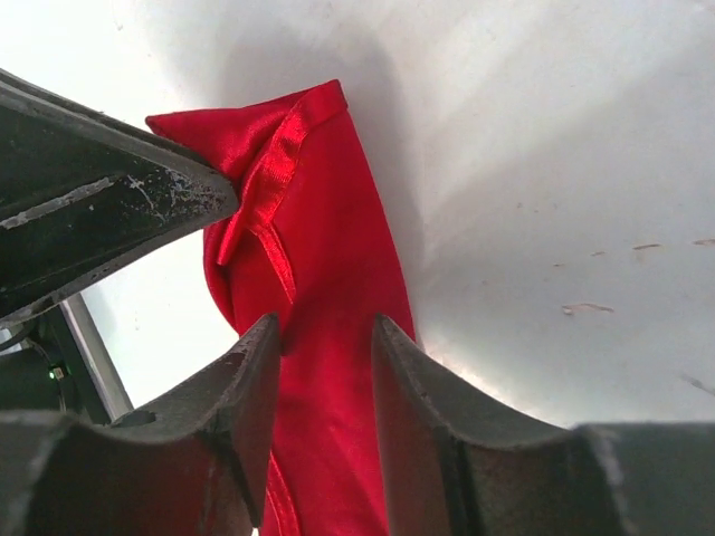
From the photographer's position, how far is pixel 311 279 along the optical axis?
15.4 centimetres

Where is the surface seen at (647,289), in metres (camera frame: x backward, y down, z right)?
(-0.116, 0.005, 0.068)

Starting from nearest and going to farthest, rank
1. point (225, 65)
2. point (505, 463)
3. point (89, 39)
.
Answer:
1. point (505, 463)
2. point (225, 65)
3. point (89, 39)

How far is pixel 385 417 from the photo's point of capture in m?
0.108

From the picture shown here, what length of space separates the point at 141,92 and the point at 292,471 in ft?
0.597

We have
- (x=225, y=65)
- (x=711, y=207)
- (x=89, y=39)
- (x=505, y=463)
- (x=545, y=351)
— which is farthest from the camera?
(x=89, y=39)

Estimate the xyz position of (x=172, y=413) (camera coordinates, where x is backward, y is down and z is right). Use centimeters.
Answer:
(-7.3, 2.3, -2.9)

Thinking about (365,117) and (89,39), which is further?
(89,39)

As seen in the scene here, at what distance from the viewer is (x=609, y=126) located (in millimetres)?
115

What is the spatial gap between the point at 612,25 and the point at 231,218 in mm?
116

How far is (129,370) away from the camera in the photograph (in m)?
0.276

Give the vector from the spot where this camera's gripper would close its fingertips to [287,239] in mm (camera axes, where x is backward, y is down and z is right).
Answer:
(-6, -26, -13)

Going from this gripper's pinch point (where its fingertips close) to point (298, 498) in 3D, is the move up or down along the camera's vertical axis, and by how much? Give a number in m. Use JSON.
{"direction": "down", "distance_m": 0.065}

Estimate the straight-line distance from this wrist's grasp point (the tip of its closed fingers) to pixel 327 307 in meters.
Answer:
0.007

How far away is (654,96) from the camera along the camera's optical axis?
109 mm

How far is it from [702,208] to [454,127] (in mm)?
61

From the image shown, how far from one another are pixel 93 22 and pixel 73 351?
20.1 centimetres

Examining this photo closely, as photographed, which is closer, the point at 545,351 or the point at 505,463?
the point at 505,463

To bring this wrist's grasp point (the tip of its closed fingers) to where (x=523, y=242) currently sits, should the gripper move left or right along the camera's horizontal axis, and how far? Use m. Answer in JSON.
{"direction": "right", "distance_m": 0.054}

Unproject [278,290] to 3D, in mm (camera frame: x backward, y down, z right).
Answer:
(-164, 8, -27)

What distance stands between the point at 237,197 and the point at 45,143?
0.055 metres

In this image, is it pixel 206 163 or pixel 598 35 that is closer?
pixel 598 35

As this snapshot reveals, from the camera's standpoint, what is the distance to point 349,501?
16.4cm

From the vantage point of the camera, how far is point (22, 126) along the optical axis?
113 millimetres

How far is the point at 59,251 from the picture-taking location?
12.7 cm

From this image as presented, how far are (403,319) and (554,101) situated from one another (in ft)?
0.240

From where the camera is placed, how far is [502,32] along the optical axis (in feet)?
0.409
